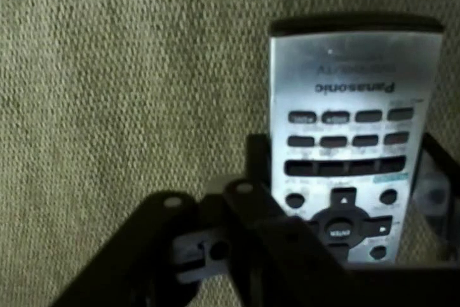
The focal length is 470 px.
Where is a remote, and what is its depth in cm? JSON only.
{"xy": [352, 61], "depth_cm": 14.1}
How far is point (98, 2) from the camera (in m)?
0.201
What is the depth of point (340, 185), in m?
0.157
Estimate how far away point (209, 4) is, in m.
0.194
